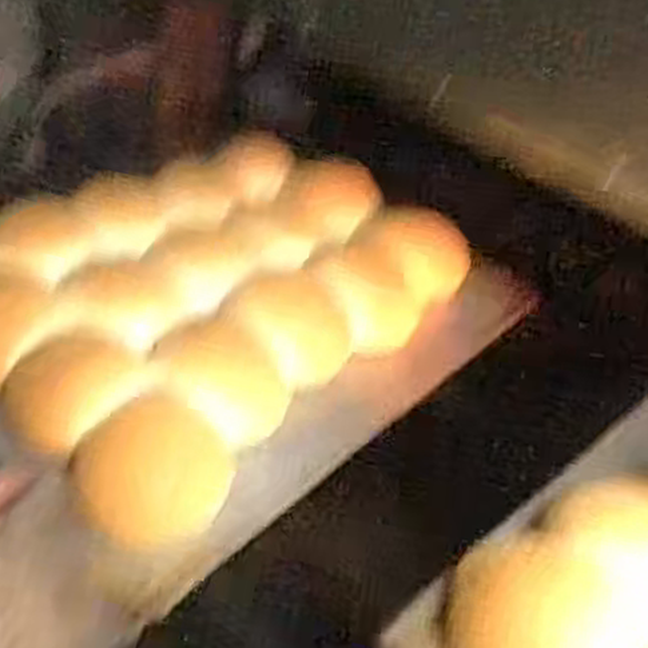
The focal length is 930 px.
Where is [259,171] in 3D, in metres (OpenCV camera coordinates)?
(-0.055, -0.131, 0.785)

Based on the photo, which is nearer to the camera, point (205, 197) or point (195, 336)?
point (195, 336)

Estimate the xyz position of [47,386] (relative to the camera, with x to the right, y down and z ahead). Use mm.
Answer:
(-166, 38, 548)

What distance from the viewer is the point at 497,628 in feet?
1.502

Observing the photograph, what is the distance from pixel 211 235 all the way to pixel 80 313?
16.3cm

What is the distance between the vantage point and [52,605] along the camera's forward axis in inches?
18.36

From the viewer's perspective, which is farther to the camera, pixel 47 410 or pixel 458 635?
pixel 47 410

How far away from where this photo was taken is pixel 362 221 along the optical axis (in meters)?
0.751

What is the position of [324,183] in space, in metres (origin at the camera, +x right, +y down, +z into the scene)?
(0.000, -0.119, 0.780)

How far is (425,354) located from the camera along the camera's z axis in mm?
689

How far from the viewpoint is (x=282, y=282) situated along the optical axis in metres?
0.654

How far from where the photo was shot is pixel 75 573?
47.4 centimetres

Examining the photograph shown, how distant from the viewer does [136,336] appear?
1.916 ft

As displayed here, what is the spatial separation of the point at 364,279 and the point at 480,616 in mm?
284

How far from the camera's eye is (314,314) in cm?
63.4

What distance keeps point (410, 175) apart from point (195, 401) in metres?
0.344

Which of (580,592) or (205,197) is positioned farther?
(205,197)

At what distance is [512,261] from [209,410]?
33.5 centimetres

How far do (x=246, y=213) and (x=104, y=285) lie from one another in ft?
0.483

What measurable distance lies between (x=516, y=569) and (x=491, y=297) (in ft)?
1.014

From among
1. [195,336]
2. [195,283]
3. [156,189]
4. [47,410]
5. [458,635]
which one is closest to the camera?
[458,635]

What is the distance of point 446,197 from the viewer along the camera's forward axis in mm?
787

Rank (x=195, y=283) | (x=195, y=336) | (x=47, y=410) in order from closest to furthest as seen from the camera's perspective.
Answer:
(x=47, y=410) < (x=195, y=336) < (x=195, y=283)
